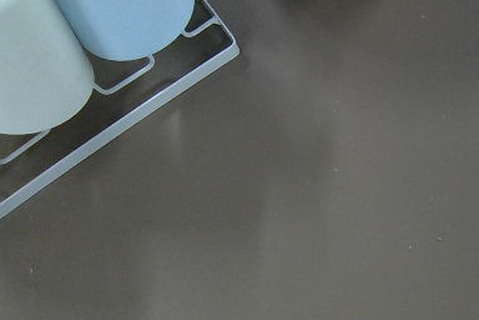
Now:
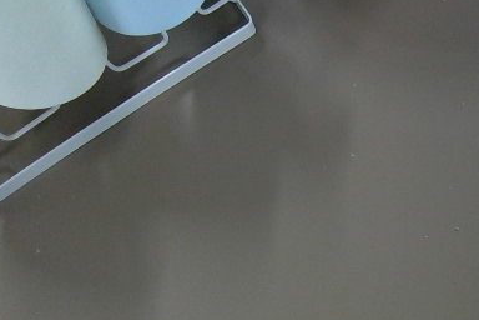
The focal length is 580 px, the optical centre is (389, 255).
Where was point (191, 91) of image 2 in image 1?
[178, 111]
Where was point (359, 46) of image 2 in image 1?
[341, 64]
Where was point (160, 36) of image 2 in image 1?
[146, 60]
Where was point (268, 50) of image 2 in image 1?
[253, 70]
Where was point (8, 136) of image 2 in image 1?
[0, 160]
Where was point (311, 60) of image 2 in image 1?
[294, 78]
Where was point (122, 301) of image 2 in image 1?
[114, 318]
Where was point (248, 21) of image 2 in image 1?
[232, 42]
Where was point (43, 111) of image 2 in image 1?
[33, 135]
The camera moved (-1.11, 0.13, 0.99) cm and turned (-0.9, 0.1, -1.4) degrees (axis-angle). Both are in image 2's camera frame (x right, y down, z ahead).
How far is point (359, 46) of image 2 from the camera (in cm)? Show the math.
Same point in image 1: (341, 64)
Lens distortion: small
Corrected for the turn = (341, 64) rotated by (0.9, -0.1, 1.4) degrees = (345, 53)
Disparity in x = 345 - 359 = -14 px
Pixels from centre = 345 - 389 = -44 px
Depth = (focal length × move right - pixels from centre × move ahead) / disparity = (580 × (-1.11) - (-44) × 0.99) / (-14) = (-643.8 - (-43.56)) / (-14) = -600.24 / (-14) = 42.9 cm
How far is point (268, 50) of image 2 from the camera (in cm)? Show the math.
Same point in image 1: (253, 70)
Lens distortion: small
Corrected for the turn = (253, 70) rotated by (0.9, -0.1, 1.4) degrees = (256, 57)
Disparity in x = 256 - 268 = -12 px
Pixels from centre = 256 - 389 = -133 px
Depth = (focal length × move right - pixels from centre × move ahead) / disparity = (580 × (-1.11) - (-133) × 0.99) / (-12) = (-643.8 - (-131.67)) / (-12) = -512.13 / (-12) = 42.7 cm
